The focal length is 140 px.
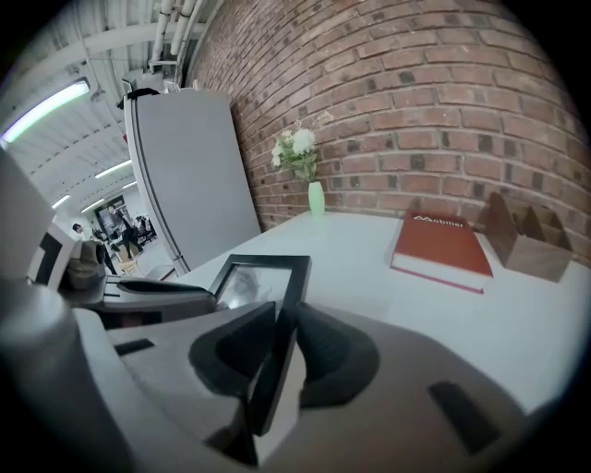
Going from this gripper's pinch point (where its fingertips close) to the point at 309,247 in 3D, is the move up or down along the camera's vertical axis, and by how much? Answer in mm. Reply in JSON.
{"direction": "up", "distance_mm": 27}

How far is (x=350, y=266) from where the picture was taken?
0.238 meters

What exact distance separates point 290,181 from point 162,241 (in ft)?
2.164

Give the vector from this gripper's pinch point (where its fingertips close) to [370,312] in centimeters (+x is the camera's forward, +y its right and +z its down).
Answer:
(4.6, 11.3, 4.6)

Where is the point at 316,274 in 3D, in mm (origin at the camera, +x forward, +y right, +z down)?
(240, 48, 68)

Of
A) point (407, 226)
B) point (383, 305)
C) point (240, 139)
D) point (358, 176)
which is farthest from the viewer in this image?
point (240, 139)

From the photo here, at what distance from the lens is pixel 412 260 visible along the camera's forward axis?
17.3cm

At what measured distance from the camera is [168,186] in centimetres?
48.9

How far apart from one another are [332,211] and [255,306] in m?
0.503

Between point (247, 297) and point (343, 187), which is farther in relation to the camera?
point (343, 187)

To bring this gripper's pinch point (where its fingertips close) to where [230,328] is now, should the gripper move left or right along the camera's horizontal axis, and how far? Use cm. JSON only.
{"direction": "left", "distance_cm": 2.4}

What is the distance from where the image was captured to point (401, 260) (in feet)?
0.611

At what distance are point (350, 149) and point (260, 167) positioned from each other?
50.3 cm

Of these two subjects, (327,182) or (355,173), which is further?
(327,182)

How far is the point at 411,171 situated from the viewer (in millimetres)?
285

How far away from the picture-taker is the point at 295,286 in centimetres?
12.1

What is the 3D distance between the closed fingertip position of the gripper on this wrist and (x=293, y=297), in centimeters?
1.5

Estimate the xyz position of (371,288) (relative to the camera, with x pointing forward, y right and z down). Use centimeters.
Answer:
(18.4, 12.4, 7.9)

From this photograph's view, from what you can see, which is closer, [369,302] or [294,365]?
[294,365]

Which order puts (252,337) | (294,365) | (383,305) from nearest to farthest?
(252,337) → (294,365) → (383,305)

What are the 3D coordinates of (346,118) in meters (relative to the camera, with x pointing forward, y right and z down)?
(0.336, 0.178, -0.363)

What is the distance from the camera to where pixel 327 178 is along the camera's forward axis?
488mm

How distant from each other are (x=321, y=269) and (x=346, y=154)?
37.9 cm

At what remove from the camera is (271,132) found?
21.98 inches

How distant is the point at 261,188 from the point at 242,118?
1.443 feet

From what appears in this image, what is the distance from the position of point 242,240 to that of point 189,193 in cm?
38.7

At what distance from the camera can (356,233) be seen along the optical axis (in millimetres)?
341
